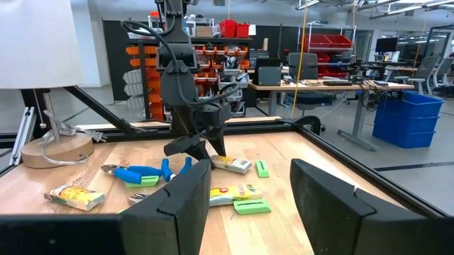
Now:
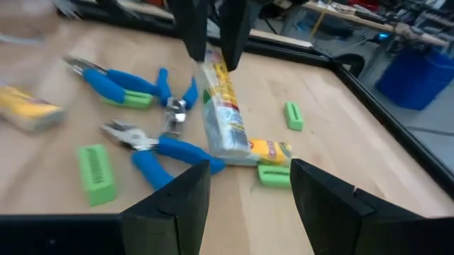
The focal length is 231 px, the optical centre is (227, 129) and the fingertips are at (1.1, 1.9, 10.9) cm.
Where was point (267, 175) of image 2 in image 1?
[240, 206]
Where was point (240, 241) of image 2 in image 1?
[224, 247]
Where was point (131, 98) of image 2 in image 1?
[145, 180]
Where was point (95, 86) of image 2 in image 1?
[122, 177]
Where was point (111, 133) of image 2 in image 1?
[135, 201]
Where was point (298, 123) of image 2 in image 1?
[265, 172]
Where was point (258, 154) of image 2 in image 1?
[232, 194]
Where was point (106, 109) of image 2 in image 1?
[130, 190]
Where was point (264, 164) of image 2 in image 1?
[238, 200]
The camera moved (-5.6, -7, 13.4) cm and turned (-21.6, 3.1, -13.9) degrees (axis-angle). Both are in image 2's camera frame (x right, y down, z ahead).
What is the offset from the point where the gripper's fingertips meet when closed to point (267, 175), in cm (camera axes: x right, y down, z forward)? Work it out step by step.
Match in image 1: (240, 206)
Lens distortion: small
Corrected for the turn = (240, 206) rotated by (21.6, -3.1, 13.9) degrees = (219, 116)
Disparity in y = 116 - 175 = -59 px
Pixels from centre = 116 - 129 = -13 px
Depth = (focal length * move down - pixels from centre * move ahead) / disparity = (231 * (-7) - (-13) * 13.4) / (-59) = (-1617 - (-174.2)) / (-59) = -1442.8 / (-59) = 24.5 cm
Right of the camera = (x - centre x) * depth / focal length = (267 - 227) * 24.5 / 231 = 4.2 cm
Down from the camera = (y - centre y) * depth / focal length = (175 - 129) * 24.5 / 231 = 4.9 cm
Offset = (right, down, depth) - fingertips = (4.2, 4.9, 24.5) - (1.1, 1.9, 10.9) = (3.1, 3.0, 13.6) cm
Would the fingertips close on that exact spot? no
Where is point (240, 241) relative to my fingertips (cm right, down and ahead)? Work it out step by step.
Match in image 1: (224, 247)
Lens distortion: small
Corrected for the turn = (224, 247) rotated by (21.6, -3.1, 13.9) degrees = (197, 147)
Disparity in y = 147 - 241 = -94 px
Pixels from centre = 147 - 129 = 18 px
Depth = (focal length * move down - pixels from centre * move ahead) / disparity = (231 * (-7) - 18 * 13.4) / (-94) = (-1617 - 241.2) / (-94) = -1858.2 / (-94) = 19.8 cm
Right of the camera = (x - centre x) * depth / focal length = (240 - 227) * 19.8 / 231 = 1.1 cm
Down from the camera = (y - centre y) * depth / focal length = (241 - 129) * 19.8 / 231 = 9.6 cm
Offset = (right, down, depth) - fingertips = (1.1, 9.6, 19.8) - (1.1, 1.9, 10.9) = (0.0, 7.7, 8.9) cm
Would the fingertips close on that exact spot? no
